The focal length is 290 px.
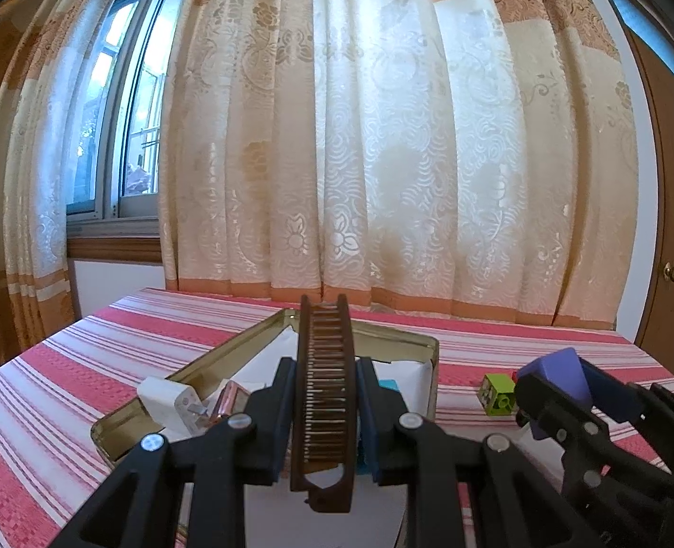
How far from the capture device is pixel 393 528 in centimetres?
12.8

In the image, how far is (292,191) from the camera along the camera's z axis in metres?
0.474

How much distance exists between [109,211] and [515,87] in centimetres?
103.8

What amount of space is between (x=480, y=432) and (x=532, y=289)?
0.403 meters

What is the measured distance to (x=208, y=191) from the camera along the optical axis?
48.2 cm

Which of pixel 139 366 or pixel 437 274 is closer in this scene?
pixel 139 366

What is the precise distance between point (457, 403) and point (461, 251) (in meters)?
0.310

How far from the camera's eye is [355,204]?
468mm

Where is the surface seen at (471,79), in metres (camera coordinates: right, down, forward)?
(0.255, -0.369, 0.411)

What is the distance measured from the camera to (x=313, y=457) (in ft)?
0.285

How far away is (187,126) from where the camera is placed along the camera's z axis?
451mm

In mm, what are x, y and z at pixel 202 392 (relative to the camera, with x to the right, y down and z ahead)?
(-122, 107, 228)

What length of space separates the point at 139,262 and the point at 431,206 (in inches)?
26.23

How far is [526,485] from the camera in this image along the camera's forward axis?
4.6cm

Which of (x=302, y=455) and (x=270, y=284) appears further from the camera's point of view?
(x=270, y=284)

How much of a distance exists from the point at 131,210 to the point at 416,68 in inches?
31.68

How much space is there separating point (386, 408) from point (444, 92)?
0.512 meters

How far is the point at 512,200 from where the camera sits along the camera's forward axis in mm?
447

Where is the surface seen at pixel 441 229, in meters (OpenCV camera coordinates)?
(0.178, -0.077, 0.472)

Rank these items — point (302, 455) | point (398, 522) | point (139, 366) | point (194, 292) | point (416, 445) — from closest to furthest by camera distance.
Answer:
1. point (416, 445)
2. point (302, 455)
3. point (398, 522)
4. point (139, 366)
5. point (194, 292)

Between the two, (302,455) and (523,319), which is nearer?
(302,455)

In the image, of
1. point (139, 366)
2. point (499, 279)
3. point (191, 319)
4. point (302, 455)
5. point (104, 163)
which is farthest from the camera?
point (104, 163)

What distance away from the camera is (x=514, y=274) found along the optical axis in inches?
19.16
